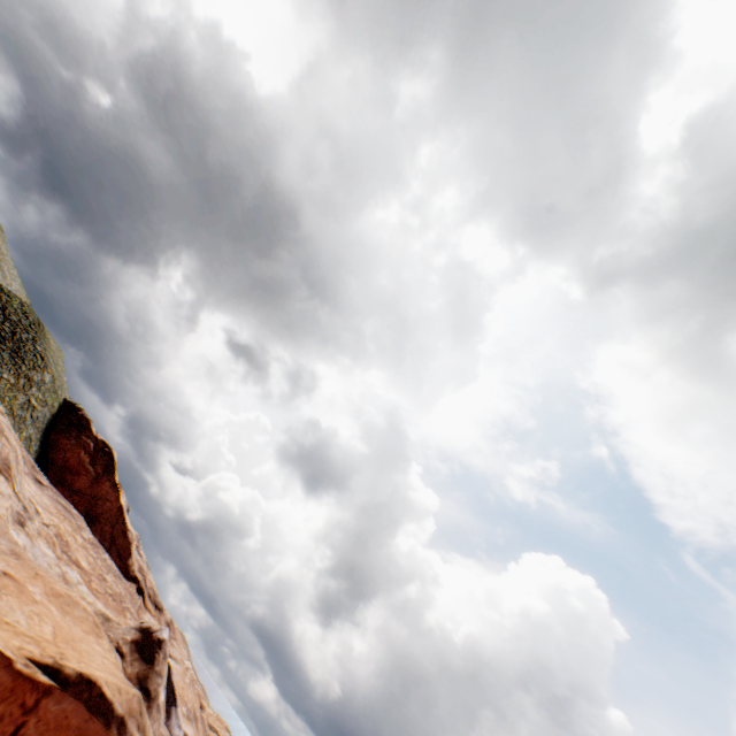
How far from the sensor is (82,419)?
5009 cm

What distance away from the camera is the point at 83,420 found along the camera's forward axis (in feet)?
165

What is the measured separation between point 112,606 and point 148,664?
806cm

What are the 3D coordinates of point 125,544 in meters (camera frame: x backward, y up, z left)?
(-48.12, -23.08, 31.66)

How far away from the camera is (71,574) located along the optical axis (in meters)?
25.4

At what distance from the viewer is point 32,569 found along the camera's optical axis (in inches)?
506

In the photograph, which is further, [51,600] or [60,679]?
[51,600]

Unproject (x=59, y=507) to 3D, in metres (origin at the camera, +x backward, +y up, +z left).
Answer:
(-32.22, -12.23, 27.03)

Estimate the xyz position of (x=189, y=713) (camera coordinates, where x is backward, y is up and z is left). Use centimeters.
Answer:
(-2928, -2750, 1423)

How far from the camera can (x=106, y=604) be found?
90.7 feet

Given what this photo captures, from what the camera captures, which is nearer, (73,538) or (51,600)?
(51,600)

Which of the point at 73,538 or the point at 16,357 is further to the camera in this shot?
the point at 16,357

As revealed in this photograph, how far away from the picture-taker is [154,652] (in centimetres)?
2348

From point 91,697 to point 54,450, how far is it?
161ft

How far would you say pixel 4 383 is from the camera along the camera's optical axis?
38469 millimetres

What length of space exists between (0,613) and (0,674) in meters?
2.18

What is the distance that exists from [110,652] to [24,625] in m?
4.38

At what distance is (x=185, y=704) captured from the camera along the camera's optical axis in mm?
29453

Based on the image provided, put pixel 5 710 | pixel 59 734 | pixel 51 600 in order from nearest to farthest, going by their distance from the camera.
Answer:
pixel 5 710
pixel 59 734
pixel 51 600

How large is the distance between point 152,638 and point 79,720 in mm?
19100

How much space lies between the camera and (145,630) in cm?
2427

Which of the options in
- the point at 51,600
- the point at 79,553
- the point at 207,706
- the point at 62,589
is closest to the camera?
the point at 51,600

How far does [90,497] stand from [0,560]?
137 feet
